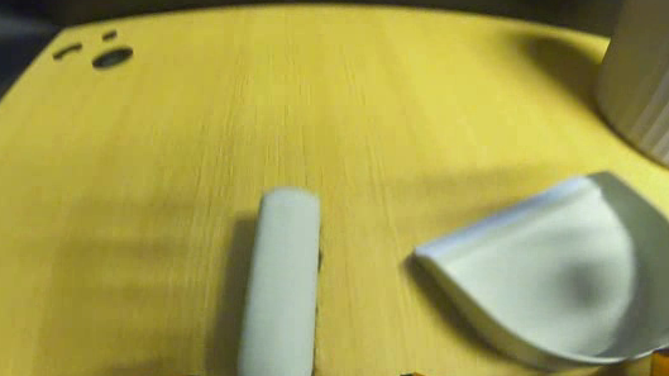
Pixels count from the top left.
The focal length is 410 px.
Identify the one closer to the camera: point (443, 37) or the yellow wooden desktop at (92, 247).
The yellow wooden desktop at (92, 247), it seems.
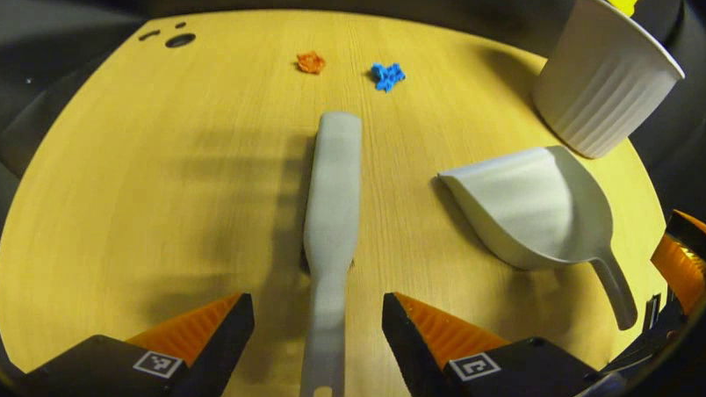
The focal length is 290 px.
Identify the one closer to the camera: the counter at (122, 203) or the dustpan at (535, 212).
The counter, it seems.
